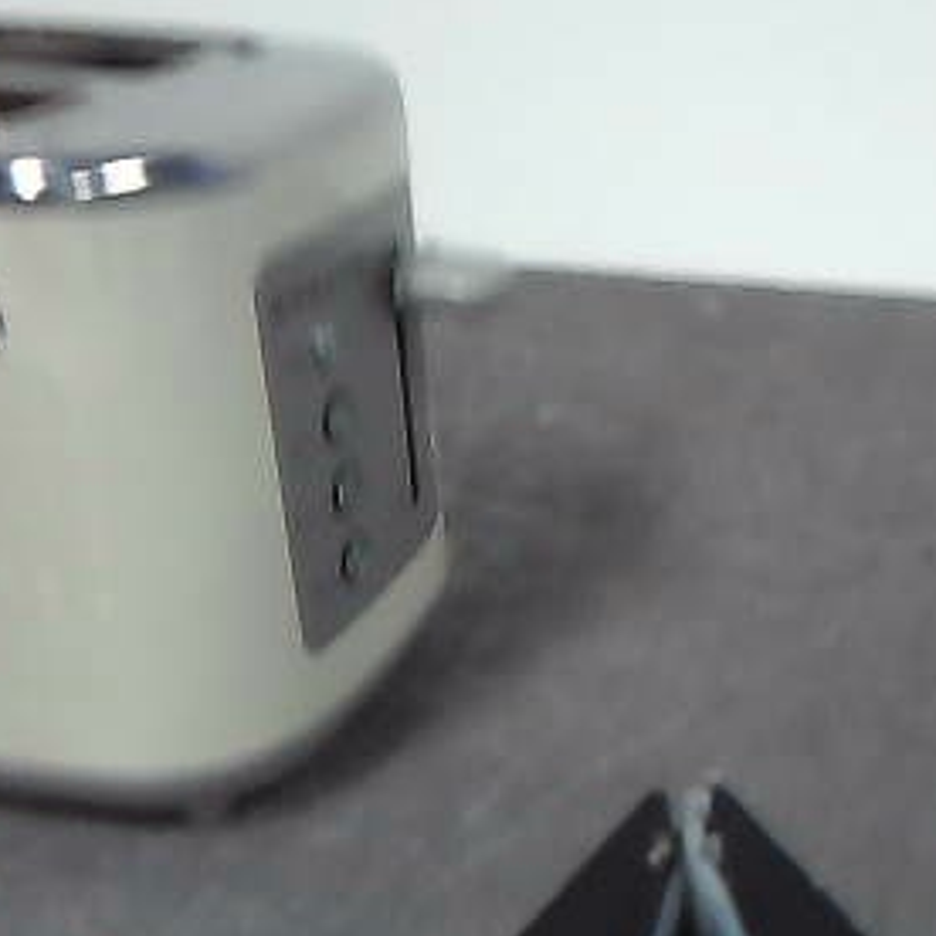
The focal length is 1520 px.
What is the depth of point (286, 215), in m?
0.355
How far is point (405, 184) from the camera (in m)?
0.408
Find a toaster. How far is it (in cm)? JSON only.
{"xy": [18, 401], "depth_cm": 33.6}
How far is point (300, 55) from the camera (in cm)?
40.8
